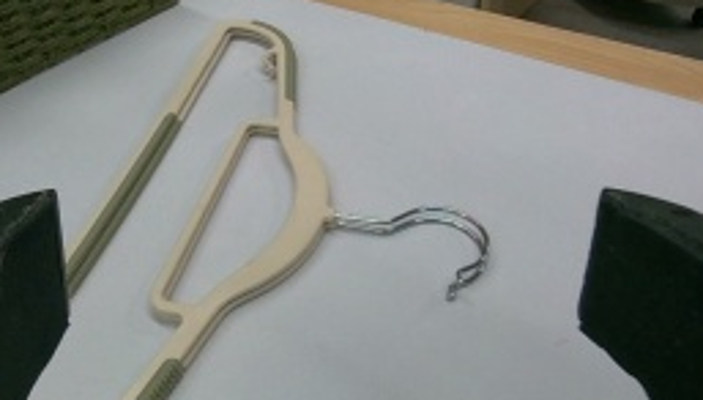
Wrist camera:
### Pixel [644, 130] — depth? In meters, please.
0.380 meters

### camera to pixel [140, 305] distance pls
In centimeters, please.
27.8 centimeters

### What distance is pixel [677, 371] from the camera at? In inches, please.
3.4 inches

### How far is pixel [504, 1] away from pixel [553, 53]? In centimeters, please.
125.3 centimeters

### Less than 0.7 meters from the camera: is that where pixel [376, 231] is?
yep

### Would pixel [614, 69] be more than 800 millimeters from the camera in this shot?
nope

